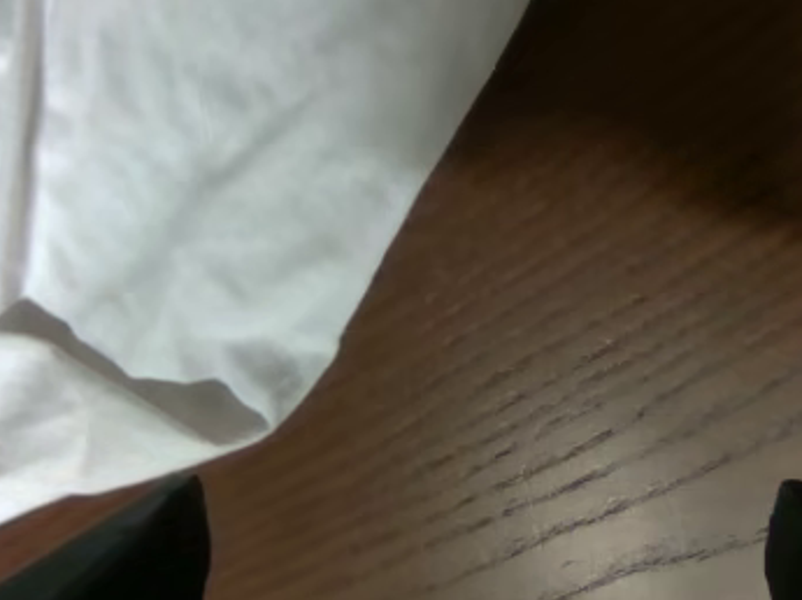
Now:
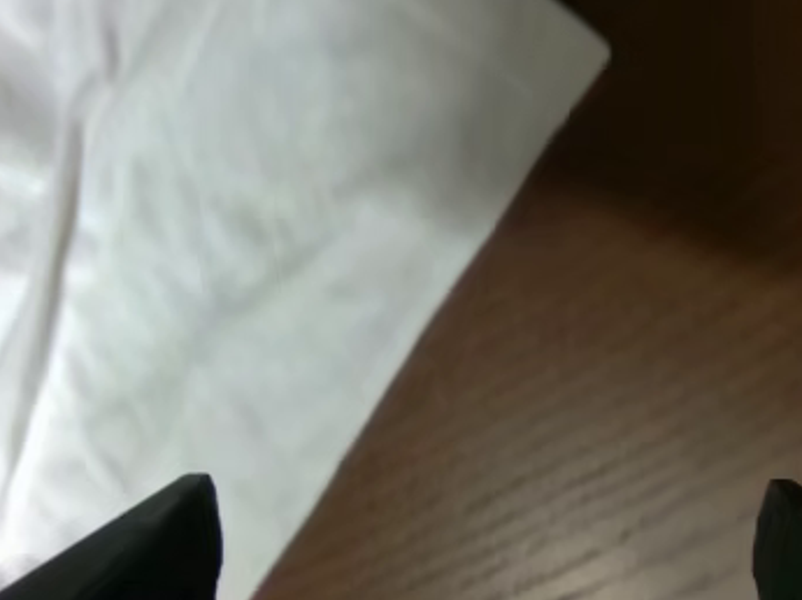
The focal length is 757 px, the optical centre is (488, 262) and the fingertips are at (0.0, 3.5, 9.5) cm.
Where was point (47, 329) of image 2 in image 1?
[23, 217]
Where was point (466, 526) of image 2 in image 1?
[472, 409]
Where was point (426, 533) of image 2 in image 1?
[431, 418]
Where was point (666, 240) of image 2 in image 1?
[682, 86]
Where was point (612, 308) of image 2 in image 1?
[623, 167]
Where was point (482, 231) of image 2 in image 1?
[479, 80]
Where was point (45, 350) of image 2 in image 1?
[23, 240]
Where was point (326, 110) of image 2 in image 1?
out of view
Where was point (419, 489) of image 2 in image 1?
[421, 373]
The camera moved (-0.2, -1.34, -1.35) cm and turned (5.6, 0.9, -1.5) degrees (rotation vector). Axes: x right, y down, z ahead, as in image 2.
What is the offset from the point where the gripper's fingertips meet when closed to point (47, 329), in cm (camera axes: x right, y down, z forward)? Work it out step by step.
In image 1: (23, 217)
Lens distortion: small
Corrected for the turn = (23, 217) rotated by (-5.6, -0.9, 1.5) degrees = (8, 279)
Parallax in y = 279 - 329 = -50 px
Pixels from centre = 279 - 262 = 17 px
Depth = (focal length · move down - pixels from centre · move ahead) / parallax = (757 · (-1.34) - 17 · (-1.35)) / (-50) = (-1014.38 - (-22.95)) / (-50) = -991.43 / (-50) = 19.8 cm
Right of the camera = (x - centre x) · depth / focal length = (47 - 488) · 19.8 / 757 = -11.5 cm
Down from the camera = (y - centre y) · depth / focal length = (329 - 262) · 19.8 / 757 = 1.8 cm
Offset = (right, down, depth) - fingertips = (-11.5, 1.8, 19.8) - (0.0, 3.5, 9.5) = (-11.5, -1.7, 10.3) cm
If I closed now, would that point be between the fingertips? no
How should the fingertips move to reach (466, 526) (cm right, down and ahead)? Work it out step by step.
In image 1: (472, 409)
Lens distortion: small
Corrected for the turn = (472, 409) rotated by (-5.6, -0.9, 1.5) degrees = (455, 487)
Parallax in y = 487 - 526 = -39 px
Pixels from centre = 487 - 262 = 225 px
Depth = (focal length · move down - pixels from centre · move ahead) / parallax = (757 · (-1.34) - 225 · (-1.35)) / (-39) = (-1014.38 - (-303.75)) / (-39) = -710.63 / (-39) = 18.2 cm
Right of the camera = (x - centre x) · depth / focal length = (466 - 488) · 18.2 / 757 = -0.5 cm
Down from the camera = (y - centre y) · depth / focal length = (526 - 262) · 18.2 / 757 = 6.3 cm
Offset = (right, down, depth) - fingertips = (-0.5, 6.3, 18.2) - (0.0, 3.5, 9.5) = (-0.5, 2.8, 8.7) cm
If I closed now, would that point be between the fingertips? no
